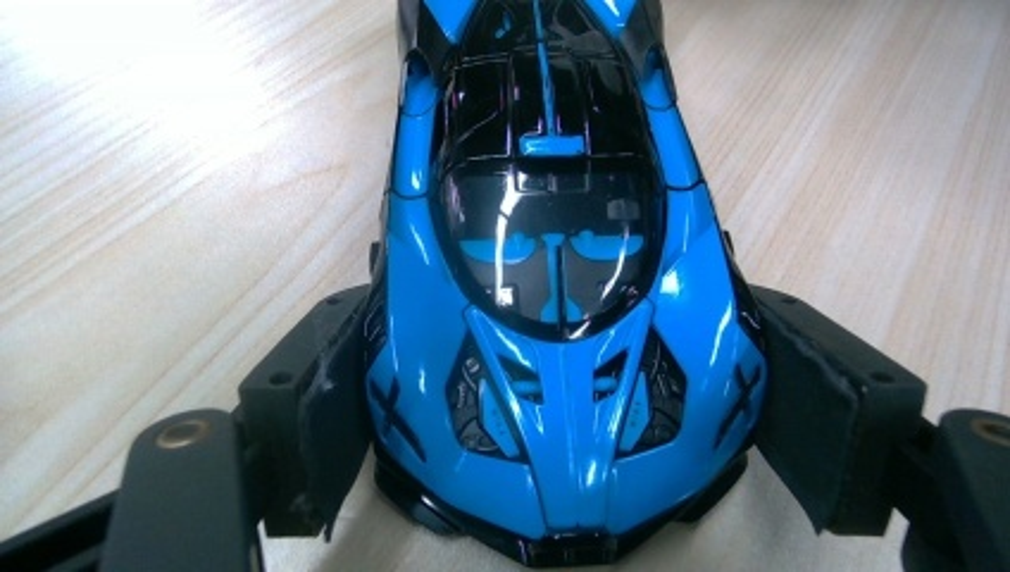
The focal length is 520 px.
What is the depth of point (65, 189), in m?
0.131
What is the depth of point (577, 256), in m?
0.081
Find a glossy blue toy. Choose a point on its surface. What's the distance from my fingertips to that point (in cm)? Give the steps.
Where the fingertips would meet: pixel (549, 320), depth ≈ 11.4 cm
Glossy blue toy: pixel (565, 361), depth ≈ 7.6 cm
Ahead = object depth − fingertip depth = 7.6 − 11.4 = -3.8 cm
Right of the fingertips ≈ -0.1 cm
Down from the fingertips ≈ 0.3 cm
Total distance = √(ahead² + right² + down²) = √((-3.8)² + (-0.1)² + 0.3²) = 3.8 cm
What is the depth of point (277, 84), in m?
0.152
